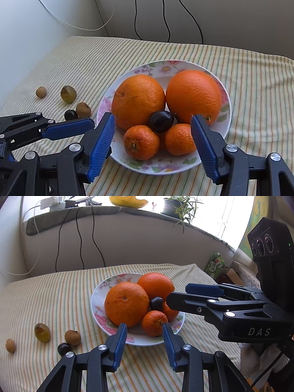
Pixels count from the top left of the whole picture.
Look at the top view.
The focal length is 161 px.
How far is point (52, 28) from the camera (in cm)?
45.8
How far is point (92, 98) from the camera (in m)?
0.283
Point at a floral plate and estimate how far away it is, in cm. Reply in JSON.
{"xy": [226, 119], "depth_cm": 17.1}
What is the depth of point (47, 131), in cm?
13.1
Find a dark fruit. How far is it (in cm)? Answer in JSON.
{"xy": [71, 115], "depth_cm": 23.9}
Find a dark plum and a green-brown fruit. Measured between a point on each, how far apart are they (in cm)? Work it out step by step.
Dark plum: pixel (161, 121), depth ~ 16.2 cm
Green-brown fruit: pixel (68, 94), depth ~ 27.6 cm
Difference in the image plane ~ 16.9 cm
Depth difference = 27.6 - 16.2 = 11.4 cm
Total distance = sqrt(difference in the image plane**2 + depth difference**2) = sqrt(16.9**2 + 11.4**2) = 20.4 cm
